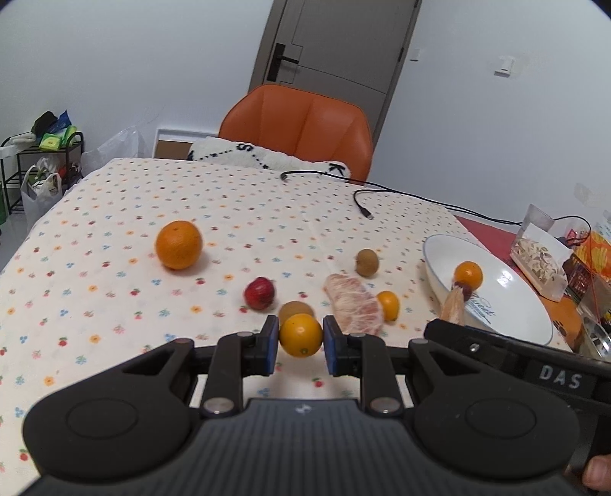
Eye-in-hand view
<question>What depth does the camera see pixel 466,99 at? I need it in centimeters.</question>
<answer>102 cm</answer>
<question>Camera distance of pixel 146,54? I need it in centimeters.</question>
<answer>110 cm</answer>
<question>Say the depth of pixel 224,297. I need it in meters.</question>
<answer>0.22 m</answer>
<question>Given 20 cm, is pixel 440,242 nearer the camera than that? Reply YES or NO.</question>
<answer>NO</answer>
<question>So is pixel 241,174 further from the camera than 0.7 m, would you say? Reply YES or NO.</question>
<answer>NO</answer>
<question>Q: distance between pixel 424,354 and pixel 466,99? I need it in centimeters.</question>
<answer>140 cm</answer>
